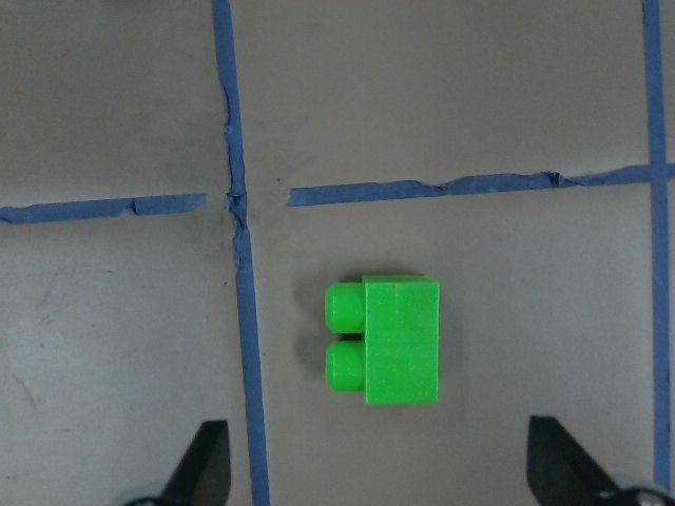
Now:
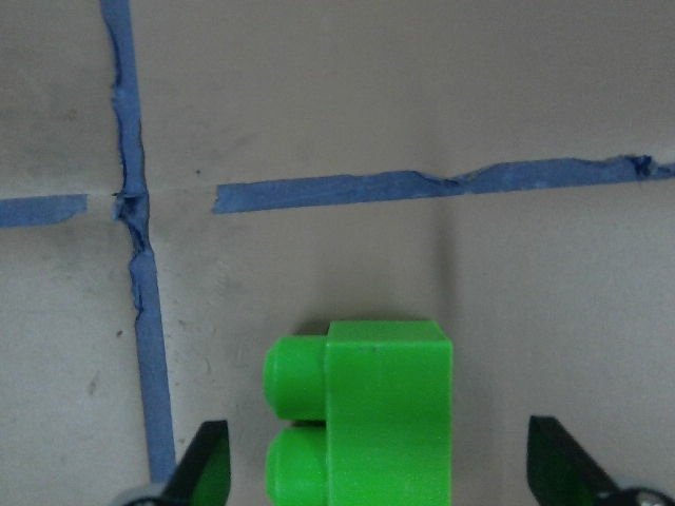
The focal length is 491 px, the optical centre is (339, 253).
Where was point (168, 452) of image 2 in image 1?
[255, 362]
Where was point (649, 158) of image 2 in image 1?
[558, 174]
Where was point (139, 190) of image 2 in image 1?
[241, 191]
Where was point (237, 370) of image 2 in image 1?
[301, 307]
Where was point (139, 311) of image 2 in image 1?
[239, 269]
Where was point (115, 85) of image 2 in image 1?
[226, 124]
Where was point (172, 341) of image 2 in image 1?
[260, 288]
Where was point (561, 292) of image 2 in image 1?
[505, 257]
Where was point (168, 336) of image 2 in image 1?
[257, 285]
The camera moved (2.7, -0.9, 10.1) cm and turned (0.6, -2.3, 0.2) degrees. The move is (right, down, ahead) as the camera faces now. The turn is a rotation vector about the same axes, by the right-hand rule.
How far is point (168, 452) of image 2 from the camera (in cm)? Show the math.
Same point in image 1: (255, 362)
Lens distortion: small
With the camera's turn undone = (255, 362) rotated by (-0.6, 2.3, -0.2) degrees = (275, 367)
Parallax in x = 275 - 168 = 107 px
Pixels from centre = 275 - 339 = -64 px
Depth = (focal length × move right - pixels from centre × move ahead) / parallax = (491 × 2.7 - (-64) × 10.1) / 107 = (1325.7 - (-646.4)) / 107 = 1972.1 / 107 = 18.4 cm
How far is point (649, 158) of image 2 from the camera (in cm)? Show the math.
Same point in image 1: (558, 174)
Lens distortion: small
With the camera's turn undone = (558, 174) rotated by (-0.6, 2.3, -0.2) degrees = (581, 177)
Parallax in x = 581 - 649 = -68 px
Pixels from centre = 581 - 339 = 242 px
Depth = (focal length × move right - pixels from centre × move ahead) / parallax = (491 × 2.7 - 242 × 10.1) / (-68) = (1325.7 - 2444.2) / (-68) = -1118.5 / (-68) = 16.4 cm
